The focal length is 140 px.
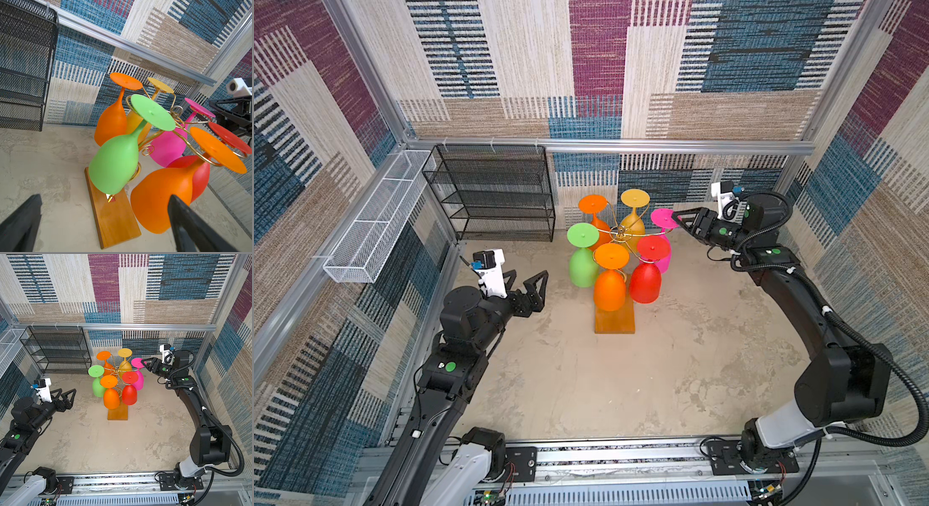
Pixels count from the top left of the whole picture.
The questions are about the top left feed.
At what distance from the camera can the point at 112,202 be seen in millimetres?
438

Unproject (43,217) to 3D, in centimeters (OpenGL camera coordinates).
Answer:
(-20.9, -21.6, -33.3)

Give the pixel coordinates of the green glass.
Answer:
(114, 164)

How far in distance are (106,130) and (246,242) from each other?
697 mm

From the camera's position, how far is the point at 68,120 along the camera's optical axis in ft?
2.065

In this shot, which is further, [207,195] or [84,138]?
[207,195]

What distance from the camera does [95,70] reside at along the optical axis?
1.789ft

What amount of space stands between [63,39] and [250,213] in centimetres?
98.5

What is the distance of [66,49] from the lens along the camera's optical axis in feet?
1.476

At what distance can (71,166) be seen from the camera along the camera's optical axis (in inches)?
18.64

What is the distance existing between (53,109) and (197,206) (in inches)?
27.89

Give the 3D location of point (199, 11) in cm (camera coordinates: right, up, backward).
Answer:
(27.6, 41.1, -58.5)

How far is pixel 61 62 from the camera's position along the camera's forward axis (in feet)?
1.533

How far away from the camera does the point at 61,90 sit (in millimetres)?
529

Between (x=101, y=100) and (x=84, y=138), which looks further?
(x=101, y=100)

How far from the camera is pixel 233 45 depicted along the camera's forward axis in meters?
0.761

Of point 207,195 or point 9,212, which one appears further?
point 207,195

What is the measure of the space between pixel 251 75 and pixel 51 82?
0.854 m
